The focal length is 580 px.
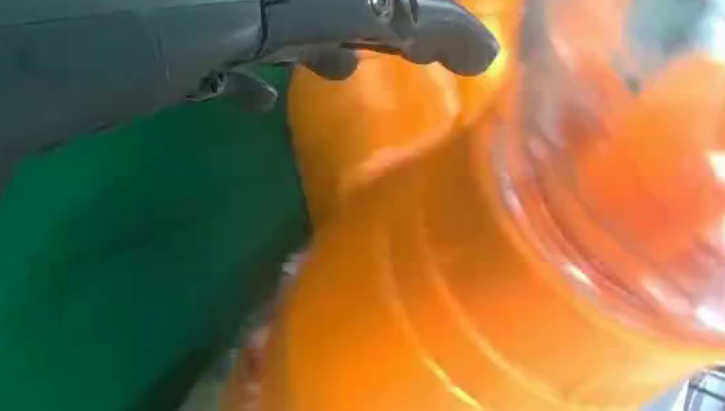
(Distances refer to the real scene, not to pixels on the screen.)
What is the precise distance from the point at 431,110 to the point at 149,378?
173mm

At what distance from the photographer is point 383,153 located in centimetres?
23.8

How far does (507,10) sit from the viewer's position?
0.285 metres

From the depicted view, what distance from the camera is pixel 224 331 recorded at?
0.929ft

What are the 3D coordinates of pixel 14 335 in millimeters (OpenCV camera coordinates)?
(-126, 47, 206)

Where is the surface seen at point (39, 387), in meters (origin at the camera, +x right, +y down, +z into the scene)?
(-0.124, 0.070, 0.217)

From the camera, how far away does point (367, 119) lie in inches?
9.35

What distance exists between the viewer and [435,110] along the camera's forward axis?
0.250 m

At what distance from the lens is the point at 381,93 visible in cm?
23.9

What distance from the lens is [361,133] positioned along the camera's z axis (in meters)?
0.237

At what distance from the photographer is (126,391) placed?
0.247 m

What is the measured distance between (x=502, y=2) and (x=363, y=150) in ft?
0.374

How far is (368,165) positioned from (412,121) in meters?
0.028

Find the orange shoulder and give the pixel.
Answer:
[434, 342]
